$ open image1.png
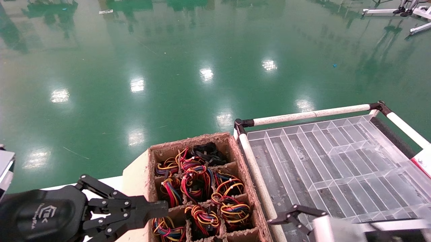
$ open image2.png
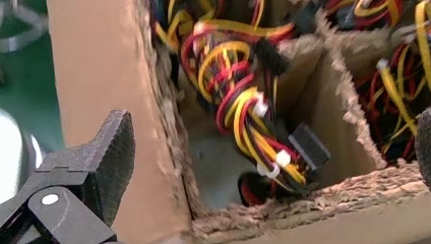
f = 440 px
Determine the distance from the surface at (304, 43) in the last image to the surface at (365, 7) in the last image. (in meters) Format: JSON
{"value_m": 0.045}
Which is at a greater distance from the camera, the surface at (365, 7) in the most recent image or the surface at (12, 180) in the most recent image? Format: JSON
{"value": "surface at (12, 180) in the most recent image"}
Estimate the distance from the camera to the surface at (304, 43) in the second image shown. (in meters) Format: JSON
{"value_m": 0.248}
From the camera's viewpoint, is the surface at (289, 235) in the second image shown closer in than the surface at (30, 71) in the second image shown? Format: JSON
{"value": true}
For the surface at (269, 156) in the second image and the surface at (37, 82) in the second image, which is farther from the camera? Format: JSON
{"value": "surface at (37, 82) in the second image"}
